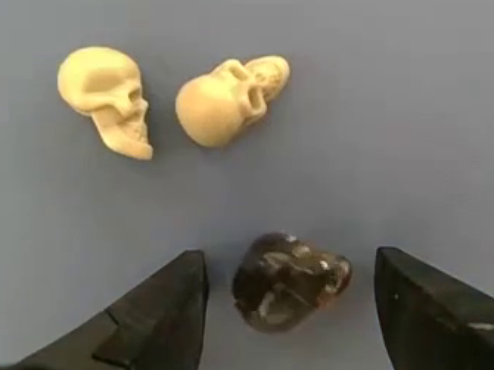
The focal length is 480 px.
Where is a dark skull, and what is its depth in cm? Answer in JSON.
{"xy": [289, 283], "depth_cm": 9.9}
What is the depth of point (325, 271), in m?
0.100
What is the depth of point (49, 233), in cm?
10.6
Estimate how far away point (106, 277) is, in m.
0.107
